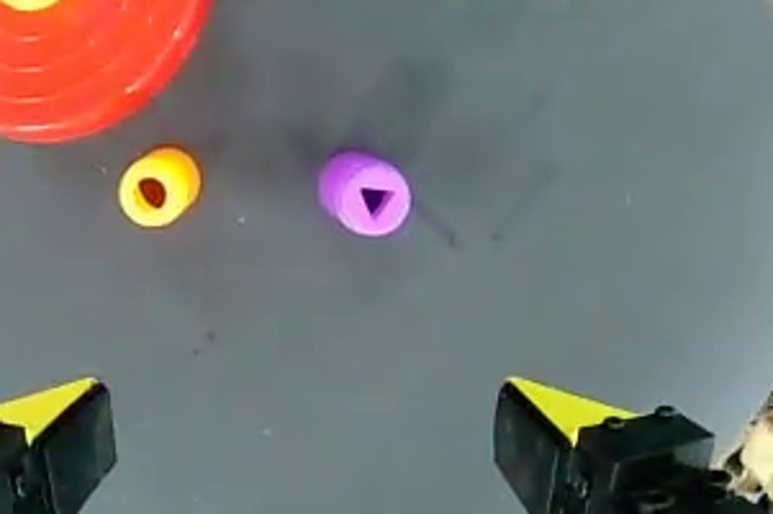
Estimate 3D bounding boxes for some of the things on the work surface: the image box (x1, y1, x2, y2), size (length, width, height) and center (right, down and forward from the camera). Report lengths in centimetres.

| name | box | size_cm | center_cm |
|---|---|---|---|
| purple cylinder | [318, 152, 411, 236] | [3.2, 3.1, 5.3] | [-1.4, -3.2, 25.0] |

